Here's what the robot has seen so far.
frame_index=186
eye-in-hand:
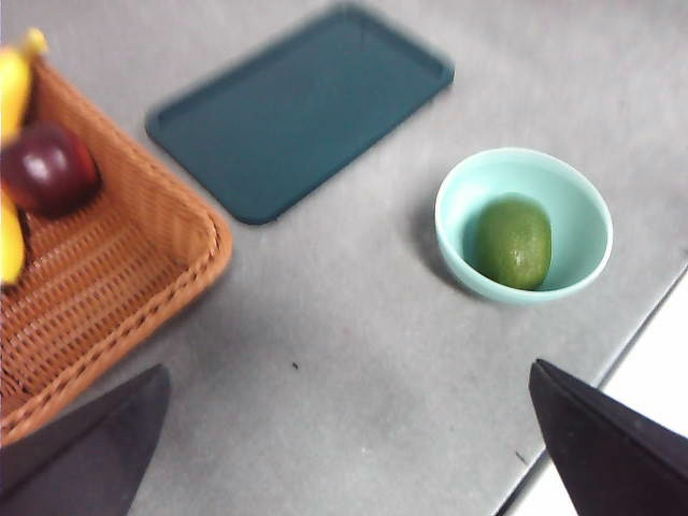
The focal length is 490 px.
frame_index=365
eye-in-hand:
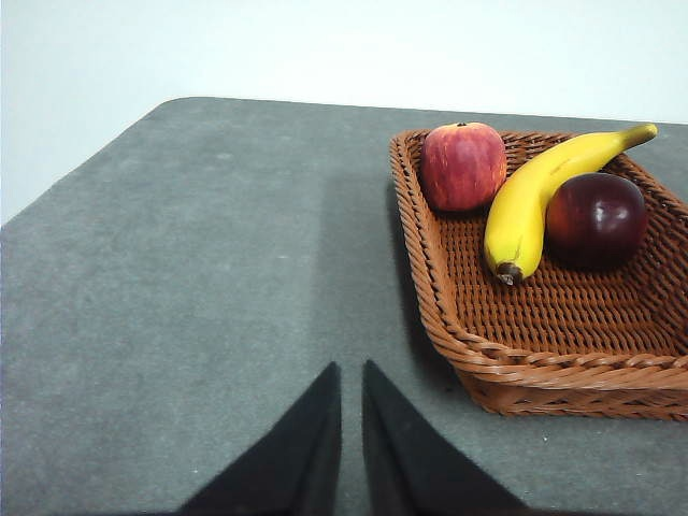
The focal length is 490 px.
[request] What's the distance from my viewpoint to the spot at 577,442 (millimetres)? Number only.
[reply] 244
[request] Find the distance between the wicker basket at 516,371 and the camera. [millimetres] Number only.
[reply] 207
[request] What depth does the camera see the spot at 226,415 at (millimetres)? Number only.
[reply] 246
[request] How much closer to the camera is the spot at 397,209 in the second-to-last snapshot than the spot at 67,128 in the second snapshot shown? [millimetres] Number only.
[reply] 311
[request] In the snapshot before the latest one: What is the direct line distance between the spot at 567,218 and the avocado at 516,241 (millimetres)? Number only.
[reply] 61
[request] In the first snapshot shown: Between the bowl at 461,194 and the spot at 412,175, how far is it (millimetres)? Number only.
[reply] 48
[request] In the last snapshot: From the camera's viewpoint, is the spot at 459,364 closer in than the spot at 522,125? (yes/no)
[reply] yes
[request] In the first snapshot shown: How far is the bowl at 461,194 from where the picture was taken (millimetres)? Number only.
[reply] 405
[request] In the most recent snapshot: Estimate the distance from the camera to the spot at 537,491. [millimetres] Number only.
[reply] 222
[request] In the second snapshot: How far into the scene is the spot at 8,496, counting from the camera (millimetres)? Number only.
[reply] 205
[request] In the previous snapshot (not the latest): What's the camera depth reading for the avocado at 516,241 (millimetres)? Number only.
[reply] 344
